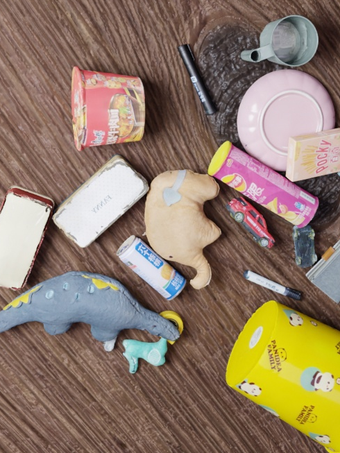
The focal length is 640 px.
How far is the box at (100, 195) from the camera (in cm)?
114.5
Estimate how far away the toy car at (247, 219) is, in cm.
121.9
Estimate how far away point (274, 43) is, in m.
1.077
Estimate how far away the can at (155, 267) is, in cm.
119.8
